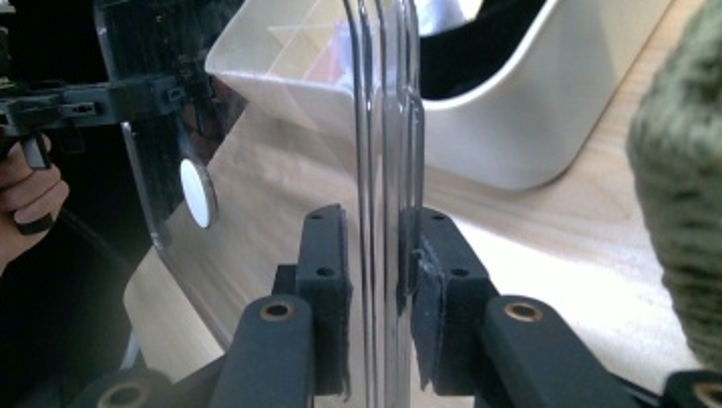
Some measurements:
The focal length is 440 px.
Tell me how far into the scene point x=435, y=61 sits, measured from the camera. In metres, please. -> I'd say 0.174 m.
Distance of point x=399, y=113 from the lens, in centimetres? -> It's 8.4 cm away.
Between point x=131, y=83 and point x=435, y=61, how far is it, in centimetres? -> Best guess: 21.2 cm.
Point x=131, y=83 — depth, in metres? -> It's about 0.281 m away.
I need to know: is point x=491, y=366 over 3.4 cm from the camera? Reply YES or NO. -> YES
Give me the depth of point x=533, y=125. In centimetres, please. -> 17.2 cm or so.
